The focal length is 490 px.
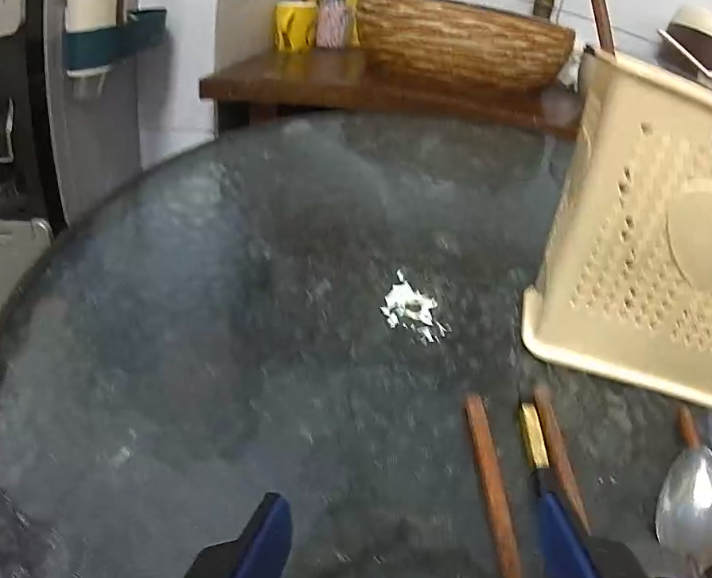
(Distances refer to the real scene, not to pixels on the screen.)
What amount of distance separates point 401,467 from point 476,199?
271mm

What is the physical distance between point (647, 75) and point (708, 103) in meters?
0.028

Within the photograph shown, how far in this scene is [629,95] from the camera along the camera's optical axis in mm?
157

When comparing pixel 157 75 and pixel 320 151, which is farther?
pixel 157 75

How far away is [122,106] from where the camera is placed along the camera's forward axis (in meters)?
0.774

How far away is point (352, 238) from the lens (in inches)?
12.94

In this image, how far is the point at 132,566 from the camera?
14.3 cm

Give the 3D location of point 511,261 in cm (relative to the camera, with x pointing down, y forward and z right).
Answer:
(-2.0, 32.3, 10.6)

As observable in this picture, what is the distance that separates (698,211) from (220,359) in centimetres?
22.9

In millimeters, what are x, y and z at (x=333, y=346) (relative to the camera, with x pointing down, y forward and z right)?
(28, 242, -11)

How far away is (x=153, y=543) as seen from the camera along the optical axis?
0.151 metres

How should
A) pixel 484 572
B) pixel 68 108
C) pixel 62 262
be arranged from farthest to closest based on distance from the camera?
pixel 68 108, pixel 62 262, pixel 484 572

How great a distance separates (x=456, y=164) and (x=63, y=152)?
0.594 m

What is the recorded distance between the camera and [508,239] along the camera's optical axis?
34.7 cm

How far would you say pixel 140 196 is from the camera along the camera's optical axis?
36.8 centimetres

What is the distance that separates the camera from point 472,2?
95.6cm

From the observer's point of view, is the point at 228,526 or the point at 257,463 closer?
the point at 228,526

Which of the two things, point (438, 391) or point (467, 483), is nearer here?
point (467, 483)

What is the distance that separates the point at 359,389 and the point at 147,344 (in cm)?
11.2

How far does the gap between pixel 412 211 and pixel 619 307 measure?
0.188 meters

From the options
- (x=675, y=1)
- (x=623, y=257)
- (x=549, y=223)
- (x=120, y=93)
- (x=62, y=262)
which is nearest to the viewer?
(x=623, y=257)

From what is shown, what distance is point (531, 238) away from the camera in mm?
355

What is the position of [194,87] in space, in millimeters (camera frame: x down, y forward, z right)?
(-367, 793, -293)
